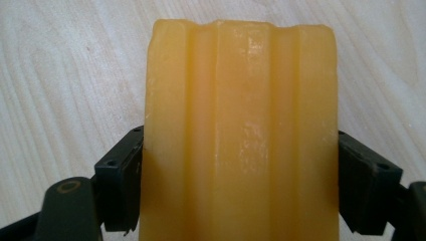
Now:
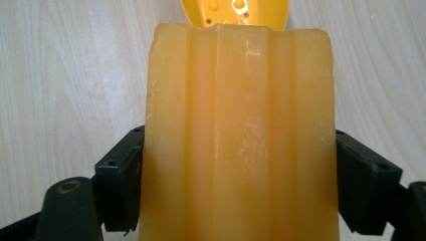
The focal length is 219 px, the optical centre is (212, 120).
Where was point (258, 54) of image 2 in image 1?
moved
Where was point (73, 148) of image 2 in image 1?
[36, 47]
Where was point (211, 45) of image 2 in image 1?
moved
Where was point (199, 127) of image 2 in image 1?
moved
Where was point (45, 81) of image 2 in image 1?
out of view
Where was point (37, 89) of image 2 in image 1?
out of view
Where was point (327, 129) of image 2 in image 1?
moved
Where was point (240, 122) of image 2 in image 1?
moved
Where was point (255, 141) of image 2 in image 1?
moved
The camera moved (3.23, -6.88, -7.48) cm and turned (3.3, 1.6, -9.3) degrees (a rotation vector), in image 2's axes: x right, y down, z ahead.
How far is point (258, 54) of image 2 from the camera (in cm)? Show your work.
Match in image 1: it moved, so can't triangulate
Depth ≈ 7.8 cm
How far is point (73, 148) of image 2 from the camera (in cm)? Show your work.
Match in image 1: (36, 47)
Lens distortion: small
With the camera's turn undone = (36, 47) rotated by (-3.3, -1.6, 9.3) degrees = (43, 32)
Parallax in y = 32 - 148 = -116 px
Pixels from centre = 32 - 120 = -88 px
Depth = (focal length · move down - pixels from centre · move ahead) / parallax = (219 · (-6.88) - (-88) · (-7.48)) / (-116) = (-1506.72 - 658.24) / (-116) = -2164.96 / (-116) = 18.7 cm
